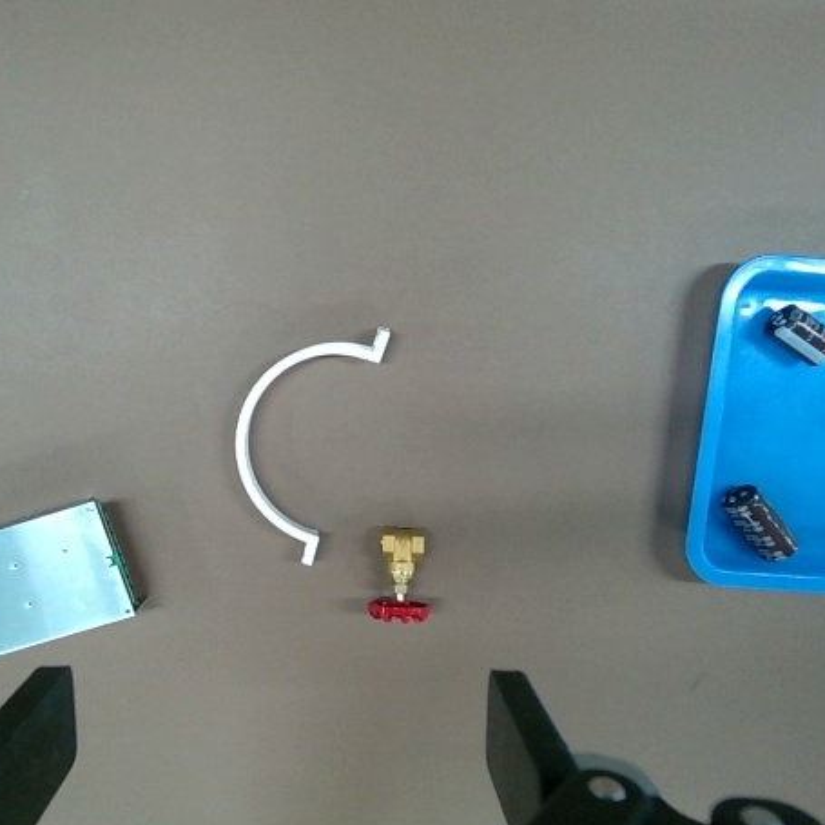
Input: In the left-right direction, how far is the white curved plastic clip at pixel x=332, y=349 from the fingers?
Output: That's 1.6 cm right.
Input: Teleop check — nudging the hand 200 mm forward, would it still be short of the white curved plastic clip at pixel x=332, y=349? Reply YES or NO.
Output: YES
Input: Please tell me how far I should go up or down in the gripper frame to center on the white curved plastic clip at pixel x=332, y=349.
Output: It's 10.1 cm up in the gripper's frame.
